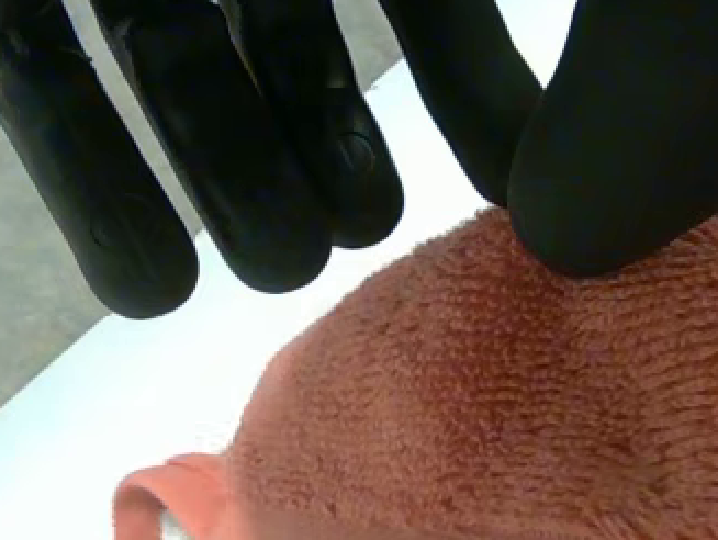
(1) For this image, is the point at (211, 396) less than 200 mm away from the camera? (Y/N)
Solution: N
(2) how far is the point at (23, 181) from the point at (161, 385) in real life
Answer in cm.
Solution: Looks like 24 cm.
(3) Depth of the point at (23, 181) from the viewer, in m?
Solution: I'd estimate 0.61 m.
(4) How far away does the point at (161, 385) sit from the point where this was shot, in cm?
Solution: Looks like 45 cm.
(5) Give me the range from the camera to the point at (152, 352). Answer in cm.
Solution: The point at (152, 352) sits about 50 cm away.
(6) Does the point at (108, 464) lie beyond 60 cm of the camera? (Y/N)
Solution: N
